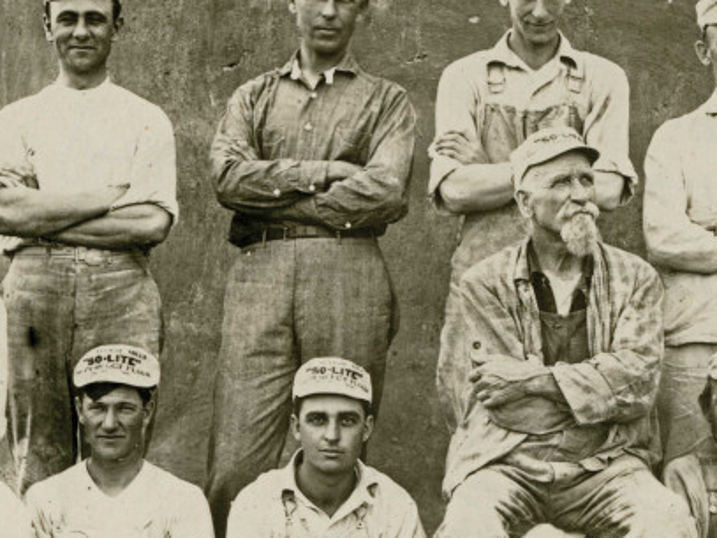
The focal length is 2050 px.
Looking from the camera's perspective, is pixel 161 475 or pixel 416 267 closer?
pixel 161 475

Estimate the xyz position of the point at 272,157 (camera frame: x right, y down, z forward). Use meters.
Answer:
(-0.27, -0.35, 6.57)

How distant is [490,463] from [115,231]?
1.50 meters

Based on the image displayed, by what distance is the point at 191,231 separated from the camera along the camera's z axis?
27.1 ft

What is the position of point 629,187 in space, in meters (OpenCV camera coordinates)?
(0.85, -0.26, 6.39)

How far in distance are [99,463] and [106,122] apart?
1.35m

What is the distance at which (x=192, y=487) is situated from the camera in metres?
5.82

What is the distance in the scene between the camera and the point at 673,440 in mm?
6323

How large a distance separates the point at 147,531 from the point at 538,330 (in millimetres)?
1232

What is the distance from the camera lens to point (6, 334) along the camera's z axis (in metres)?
6.23

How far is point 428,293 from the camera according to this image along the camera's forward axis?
8.02 m

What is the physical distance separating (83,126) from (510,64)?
4.52 feet

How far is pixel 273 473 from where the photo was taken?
5778mm

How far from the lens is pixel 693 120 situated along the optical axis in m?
6.54

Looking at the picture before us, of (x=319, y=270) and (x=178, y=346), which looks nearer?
(x=319, y=270)

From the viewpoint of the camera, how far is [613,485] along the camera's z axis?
18.7 feet

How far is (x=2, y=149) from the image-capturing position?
670 centimetres

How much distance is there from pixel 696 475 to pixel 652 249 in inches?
35.5

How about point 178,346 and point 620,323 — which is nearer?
point 620,323

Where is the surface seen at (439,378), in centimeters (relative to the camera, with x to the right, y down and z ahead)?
(24, 32, 598)

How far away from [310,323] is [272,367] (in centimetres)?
19
